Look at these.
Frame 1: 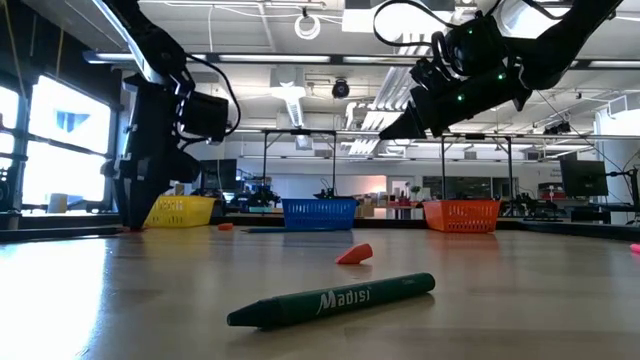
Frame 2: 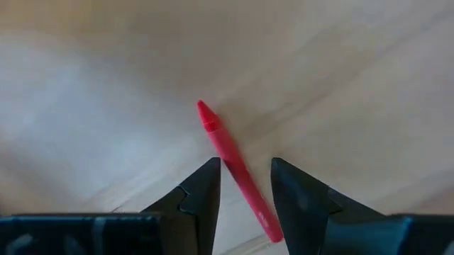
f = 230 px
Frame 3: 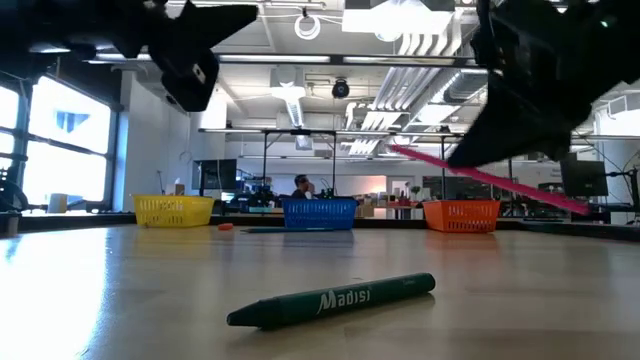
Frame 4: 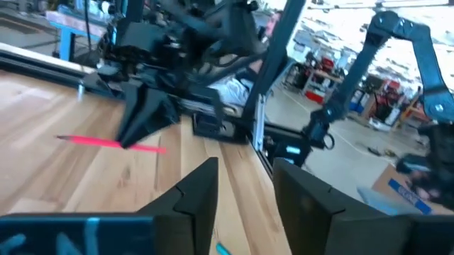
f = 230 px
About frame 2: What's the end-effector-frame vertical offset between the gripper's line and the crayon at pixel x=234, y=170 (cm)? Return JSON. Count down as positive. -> {"down_cm": 0.4}
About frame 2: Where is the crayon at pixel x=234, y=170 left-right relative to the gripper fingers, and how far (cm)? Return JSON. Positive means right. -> {"right_cm": -0.7}
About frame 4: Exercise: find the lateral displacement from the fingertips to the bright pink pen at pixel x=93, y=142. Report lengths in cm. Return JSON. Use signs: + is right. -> {"right_cm": -23.6}
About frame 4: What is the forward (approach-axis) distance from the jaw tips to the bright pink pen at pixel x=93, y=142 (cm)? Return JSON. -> {"value_cm": 25.2}
